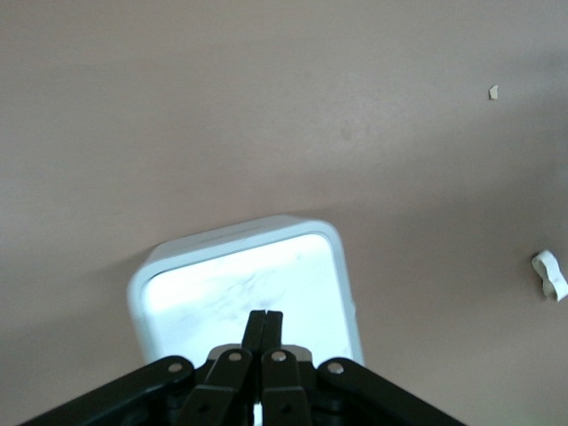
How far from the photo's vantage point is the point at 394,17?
374 mm

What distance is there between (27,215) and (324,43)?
1.059 feet

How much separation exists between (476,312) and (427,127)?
244 mm

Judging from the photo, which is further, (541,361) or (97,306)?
(541,361)

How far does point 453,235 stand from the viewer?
418 millimetres

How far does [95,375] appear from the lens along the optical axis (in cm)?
32.0

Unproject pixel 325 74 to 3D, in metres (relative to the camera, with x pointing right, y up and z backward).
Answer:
(0.040, 0.148, -0.358)

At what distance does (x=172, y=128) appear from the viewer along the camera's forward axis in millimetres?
321

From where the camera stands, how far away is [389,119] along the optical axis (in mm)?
382

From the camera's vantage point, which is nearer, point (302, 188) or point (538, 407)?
point (302, 188)

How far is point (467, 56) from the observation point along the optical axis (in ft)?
1.326

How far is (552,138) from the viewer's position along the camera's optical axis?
450mm

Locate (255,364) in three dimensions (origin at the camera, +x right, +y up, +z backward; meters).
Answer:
(-0.011, -0.052, -0.121)

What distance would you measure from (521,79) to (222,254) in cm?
44.0

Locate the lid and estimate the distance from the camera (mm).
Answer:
[221,289], 231 mm

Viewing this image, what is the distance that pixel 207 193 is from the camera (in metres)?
0.335

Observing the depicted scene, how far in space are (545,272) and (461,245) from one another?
0.129 metres

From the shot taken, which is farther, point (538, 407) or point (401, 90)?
point (538, 407)
